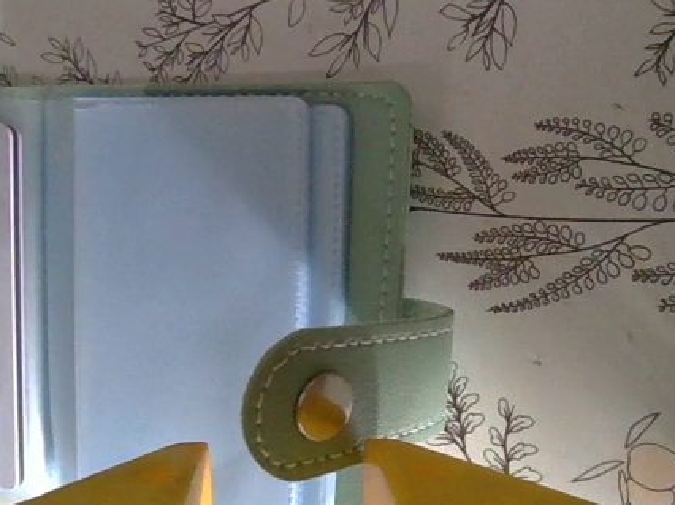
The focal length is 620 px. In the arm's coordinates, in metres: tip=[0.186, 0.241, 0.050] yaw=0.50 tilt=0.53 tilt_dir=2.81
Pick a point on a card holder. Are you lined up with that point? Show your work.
Card holder: at (181, 320)
Where the gripper would land: (288, 474)
Error right in the picture ≈ -0.033 m
Error up in the picture ≈ 0.017 m
Picture right, in the arm's axes = (cos(yaw), sin(yaw)) = (cos(0.50), sin(0.50)) = (0.878, 0.479)
Picture up, in the arm's axes = (-sin(yaw), cos(yaw)) = (-0.479, 0.878)
Move = error right × picture right + error up × picture up = -0.033 × (0.878, 0.479) + 0.017 × (-0.479, 0.878) = (-0.037, -0.001) m
Goal = tip + move = (0.186, 0.241) + (-0.037, -0.001) = (0.149, 0.240) m
Distance to move = √((-0.037)² + (-0.001)²) = 0.037 m
Lined up (within 0.02 m)? 0.037 ≥ 0.02, so no
